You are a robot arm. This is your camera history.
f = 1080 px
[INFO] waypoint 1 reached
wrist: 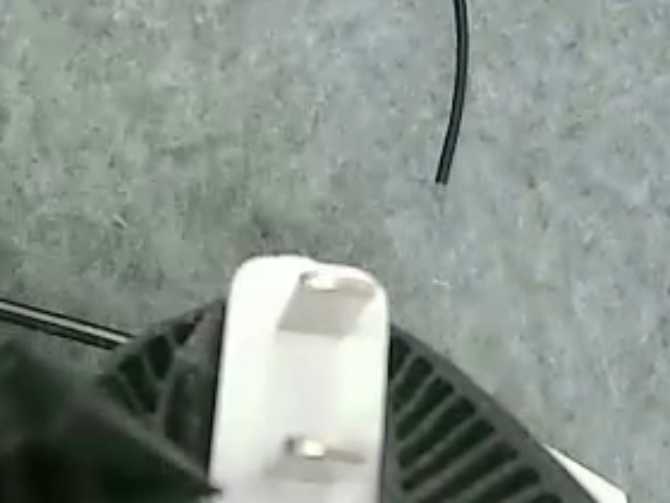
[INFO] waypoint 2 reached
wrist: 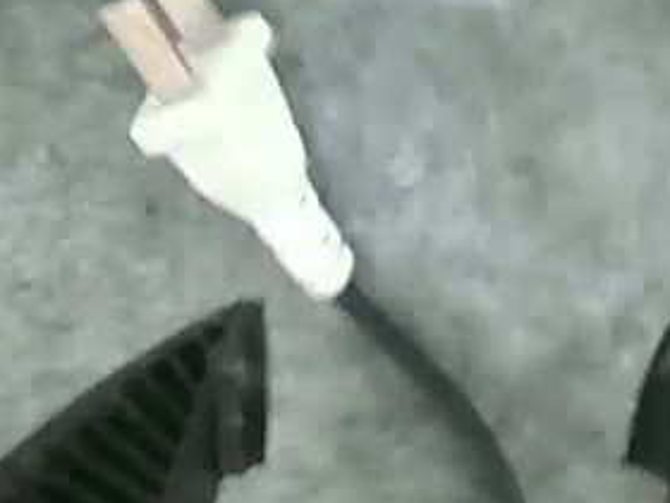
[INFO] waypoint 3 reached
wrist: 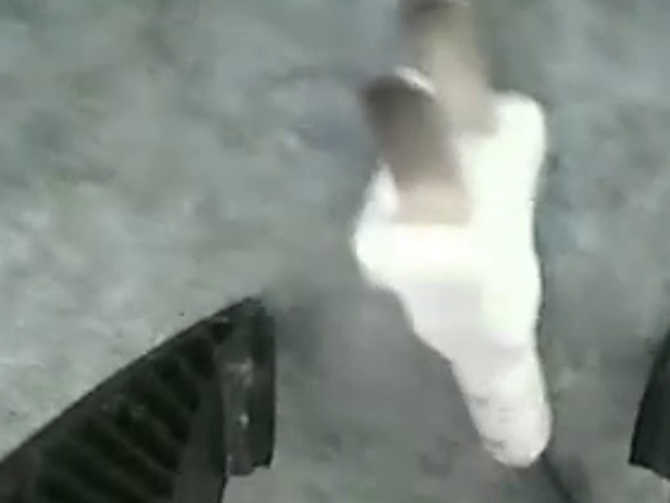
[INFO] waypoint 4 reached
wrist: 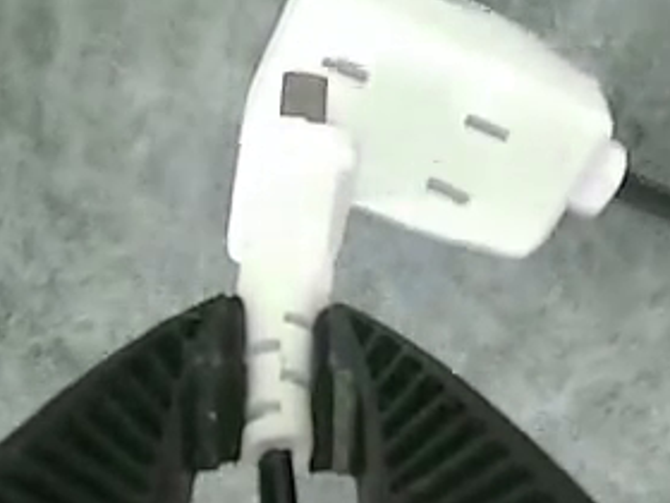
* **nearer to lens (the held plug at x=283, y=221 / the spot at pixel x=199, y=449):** the spot at pixel x=199, y=449
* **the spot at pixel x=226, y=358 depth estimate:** 12.6 cm
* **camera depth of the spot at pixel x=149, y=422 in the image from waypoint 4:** 11.1 cm
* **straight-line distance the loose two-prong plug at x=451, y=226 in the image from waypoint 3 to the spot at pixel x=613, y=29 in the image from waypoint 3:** 2.6 cm
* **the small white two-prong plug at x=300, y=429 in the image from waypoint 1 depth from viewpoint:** 10.5 cm
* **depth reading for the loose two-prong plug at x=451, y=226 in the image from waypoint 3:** 10.1 cm
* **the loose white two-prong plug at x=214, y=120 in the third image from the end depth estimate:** 13.6 cm
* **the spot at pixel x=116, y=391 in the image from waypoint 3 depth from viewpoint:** 10.7 cm
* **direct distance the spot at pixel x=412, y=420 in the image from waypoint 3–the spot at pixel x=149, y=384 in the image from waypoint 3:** 3.4 cm
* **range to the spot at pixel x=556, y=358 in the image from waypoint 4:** 19.5 cm
